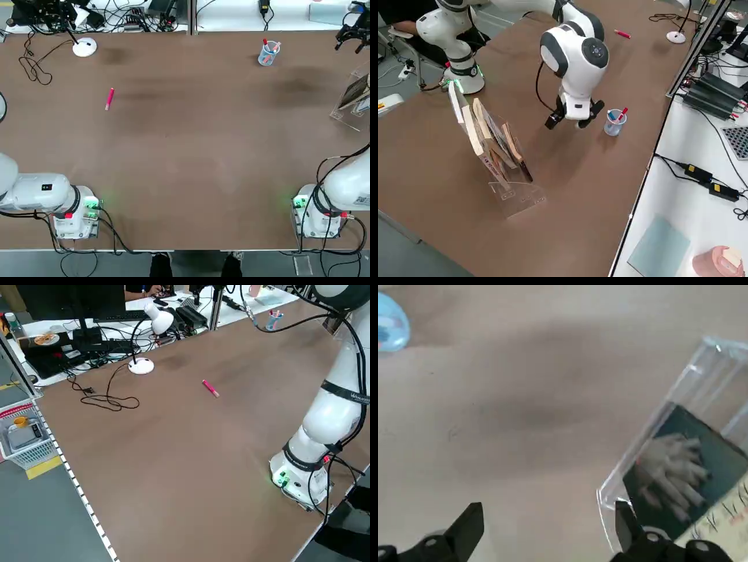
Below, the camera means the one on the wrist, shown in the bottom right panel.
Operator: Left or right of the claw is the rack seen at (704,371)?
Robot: right
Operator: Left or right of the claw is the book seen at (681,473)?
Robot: right
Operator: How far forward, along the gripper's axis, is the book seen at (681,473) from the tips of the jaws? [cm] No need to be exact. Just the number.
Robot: 13
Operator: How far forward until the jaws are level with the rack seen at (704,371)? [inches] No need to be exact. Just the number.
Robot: 7
